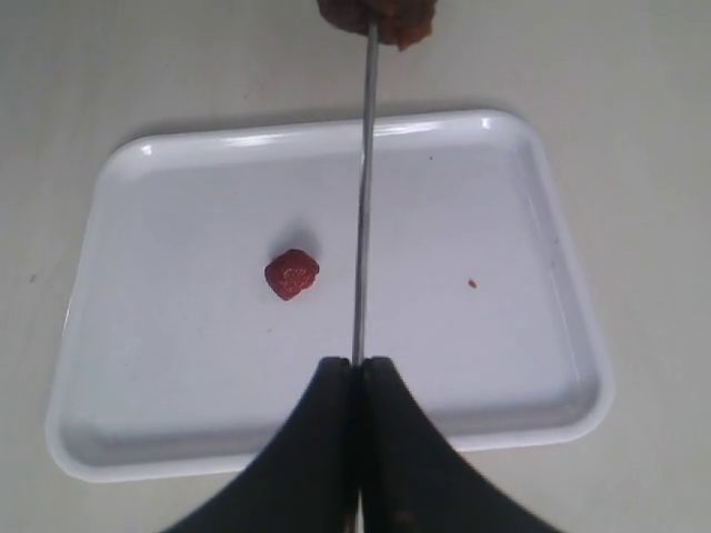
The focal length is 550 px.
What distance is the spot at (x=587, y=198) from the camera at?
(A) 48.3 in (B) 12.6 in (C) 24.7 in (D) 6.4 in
B
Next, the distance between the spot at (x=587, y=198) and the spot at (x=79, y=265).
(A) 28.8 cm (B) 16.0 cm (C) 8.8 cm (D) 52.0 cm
A
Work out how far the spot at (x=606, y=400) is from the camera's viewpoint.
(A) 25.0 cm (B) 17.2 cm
A
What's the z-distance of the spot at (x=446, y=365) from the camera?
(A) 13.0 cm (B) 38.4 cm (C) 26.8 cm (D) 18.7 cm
C
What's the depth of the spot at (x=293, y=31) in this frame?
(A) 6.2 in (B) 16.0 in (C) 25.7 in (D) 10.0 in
B
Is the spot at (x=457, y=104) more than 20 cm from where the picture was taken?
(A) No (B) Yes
B
